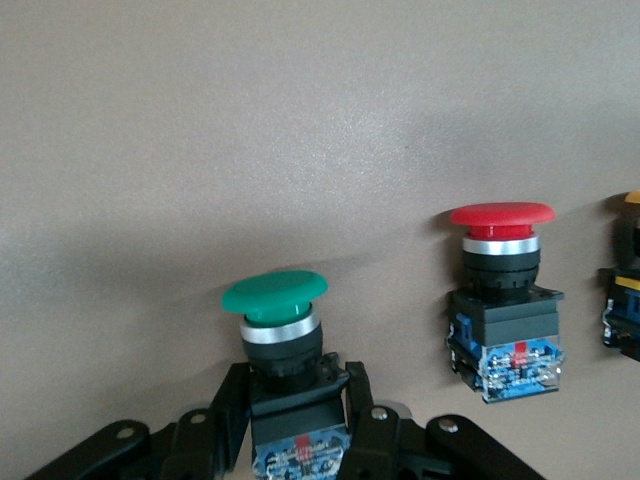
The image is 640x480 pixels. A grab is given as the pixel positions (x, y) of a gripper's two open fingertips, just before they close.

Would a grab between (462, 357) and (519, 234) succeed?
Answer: No

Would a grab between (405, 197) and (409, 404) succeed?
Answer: No

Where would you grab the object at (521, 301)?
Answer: [[427, 302], [552, 283]]

